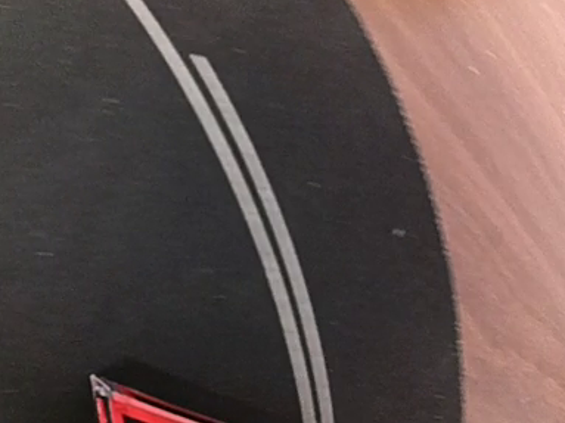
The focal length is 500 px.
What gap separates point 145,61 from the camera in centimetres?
10.3

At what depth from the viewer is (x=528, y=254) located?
0.512ft

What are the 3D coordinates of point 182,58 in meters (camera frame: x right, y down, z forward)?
(-0.022, -0.034, 0.107)

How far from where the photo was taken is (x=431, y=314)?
0.133 m

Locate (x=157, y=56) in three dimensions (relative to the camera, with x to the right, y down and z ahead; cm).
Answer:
(-2.8, -3.4, 10.4)

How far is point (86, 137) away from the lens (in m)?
0.097

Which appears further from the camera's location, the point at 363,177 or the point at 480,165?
the point at 480,165

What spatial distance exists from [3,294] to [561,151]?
184 mm

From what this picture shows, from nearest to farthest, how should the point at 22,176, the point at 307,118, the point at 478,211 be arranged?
the point at 22,176, the point at 307,118, the point at 478,211

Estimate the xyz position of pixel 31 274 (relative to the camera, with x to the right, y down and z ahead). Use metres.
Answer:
(-0.050, 0.012, 0.090)

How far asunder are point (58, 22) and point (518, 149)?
14.3 cm

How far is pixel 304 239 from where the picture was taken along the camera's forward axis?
0.117 metres

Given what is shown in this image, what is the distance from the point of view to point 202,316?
0.105 m

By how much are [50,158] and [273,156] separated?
49 mm

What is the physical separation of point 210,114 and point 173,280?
1.46 inches

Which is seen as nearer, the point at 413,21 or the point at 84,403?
the point at 84,403

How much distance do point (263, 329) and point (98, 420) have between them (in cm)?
4.2

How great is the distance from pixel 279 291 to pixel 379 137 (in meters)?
0.048

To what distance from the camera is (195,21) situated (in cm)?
10.8

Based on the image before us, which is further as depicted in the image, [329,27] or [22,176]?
[329,27]

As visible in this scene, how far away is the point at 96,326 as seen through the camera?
0.095m

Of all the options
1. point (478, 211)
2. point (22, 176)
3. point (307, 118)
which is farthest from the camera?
point (478, 211)

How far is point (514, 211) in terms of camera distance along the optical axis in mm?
153
